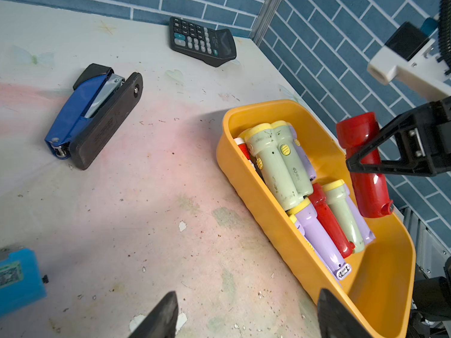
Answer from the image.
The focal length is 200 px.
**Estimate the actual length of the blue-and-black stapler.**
12.9cm

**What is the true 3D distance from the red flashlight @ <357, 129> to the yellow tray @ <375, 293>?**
24.7cm

